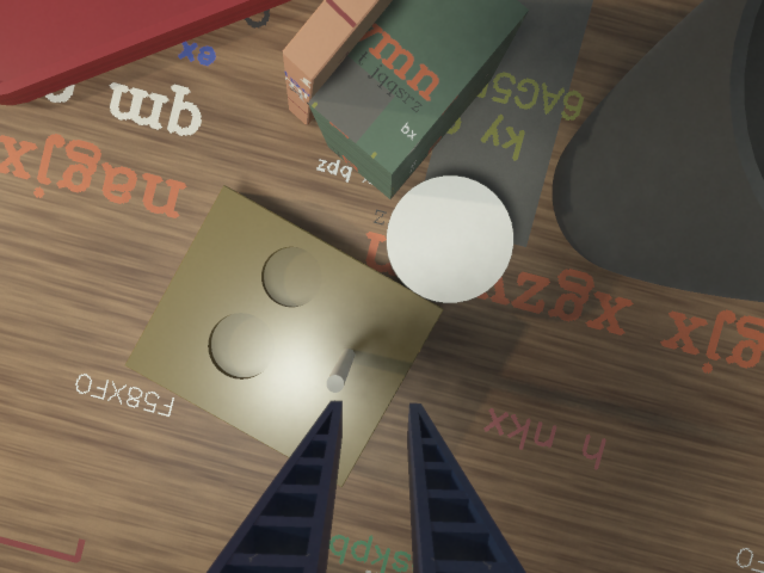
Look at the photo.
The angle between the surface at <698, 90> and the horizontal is 90 degrees.
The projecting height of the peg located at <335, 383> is 53 millimetres.
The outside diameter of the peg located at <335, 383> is 6 millimetres.
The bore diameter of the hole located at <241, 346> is 29 millimetres.
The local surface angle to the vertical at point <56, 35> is 90 degrees.
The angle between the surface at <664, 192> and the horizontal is 89 degrees.
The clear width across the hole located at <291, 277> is 26 millimetres.
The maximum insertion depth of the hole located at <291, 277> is 4 millimetres.
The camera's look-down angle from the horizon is 88 degrees.
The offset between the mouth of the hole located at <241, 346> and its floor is 4 millimetres.
